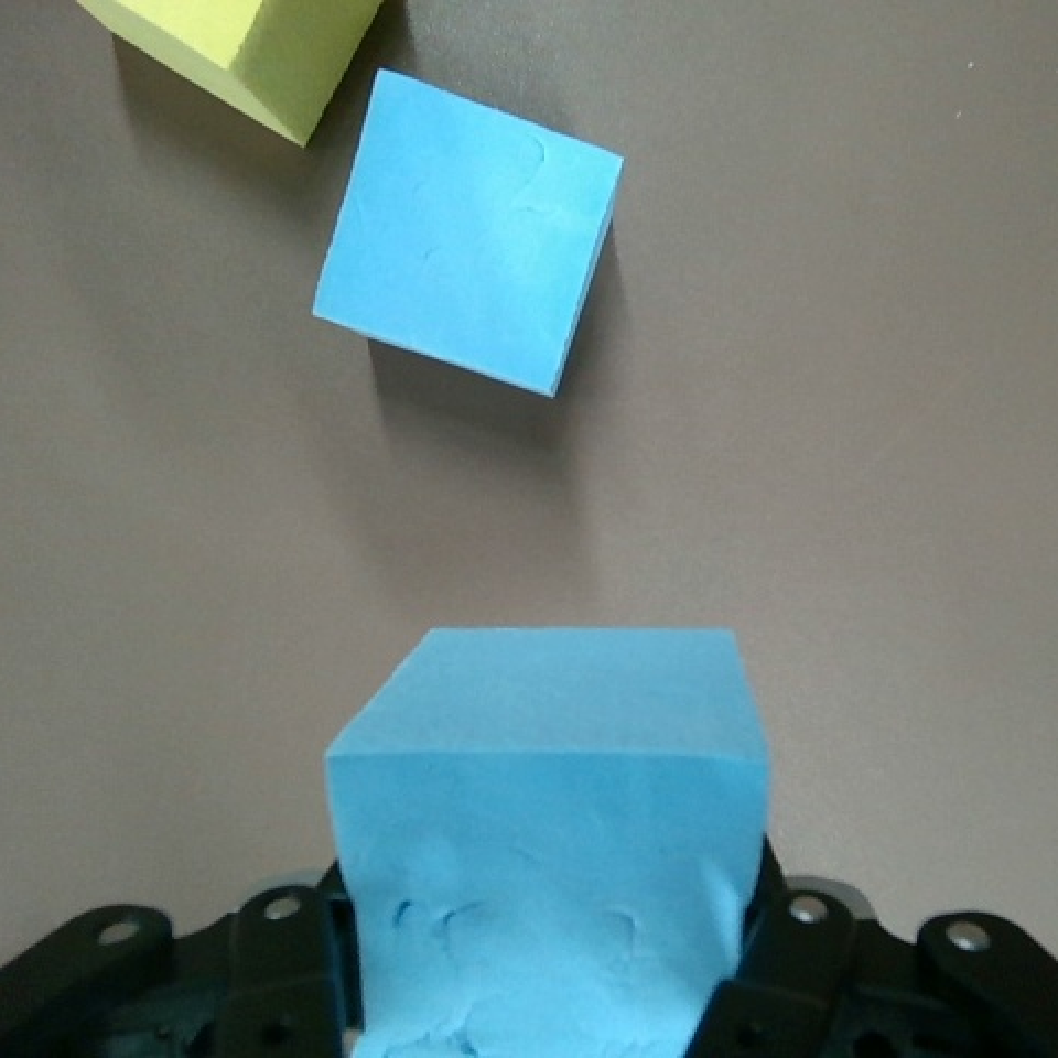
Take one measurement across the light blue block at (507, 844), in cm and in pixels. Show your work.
Physical size ≈ 5.8 cm
Edge pixels: (338, 844), (759, 844)
Size in the image = 759 - 338 = 421 px
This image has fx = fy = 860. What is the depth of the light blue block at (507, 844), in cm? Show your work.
Depth = focal length * physical size / size in the image = 860 * 5.8 / 421 = 11.8 cm
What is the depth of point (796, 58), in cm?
26.0
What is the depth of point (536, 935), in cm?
11.9
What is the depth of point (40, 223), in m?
0.251
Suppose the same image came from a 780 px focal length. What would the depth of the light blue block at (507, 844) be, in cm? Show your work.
Depth = focal length * physical size / size in the image = 780 * 5.8 / 421 = 10.7 cm
